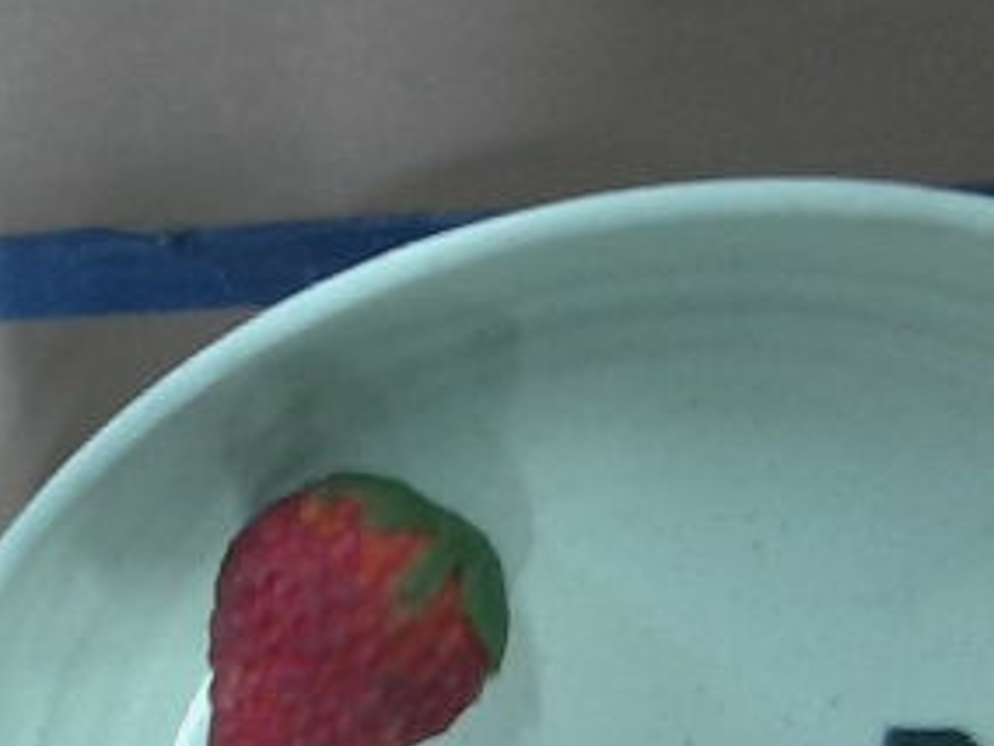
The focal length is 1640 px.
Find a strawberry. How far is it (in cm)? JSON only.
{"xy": [358, 632], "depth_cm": 17.8}
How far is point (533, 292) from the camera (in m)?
0.165
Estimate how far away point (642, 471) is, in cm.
18.1
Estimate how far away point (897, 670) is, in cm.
18.7
